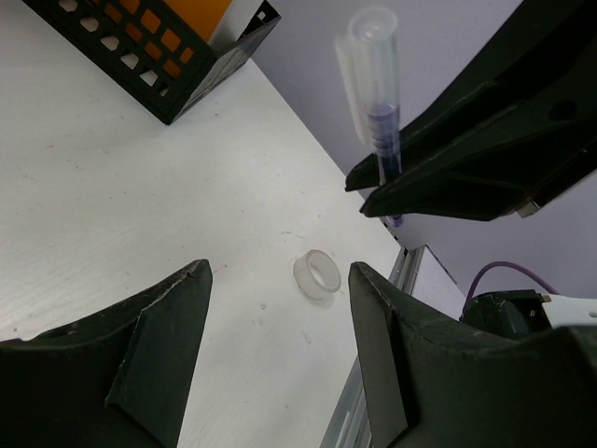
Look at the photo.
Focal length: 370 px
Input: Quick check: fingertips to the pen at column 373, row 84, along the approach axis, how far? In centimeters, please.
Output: Roughly 1.0 cm
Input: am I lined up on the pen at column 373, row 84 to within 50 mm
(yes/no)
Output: No
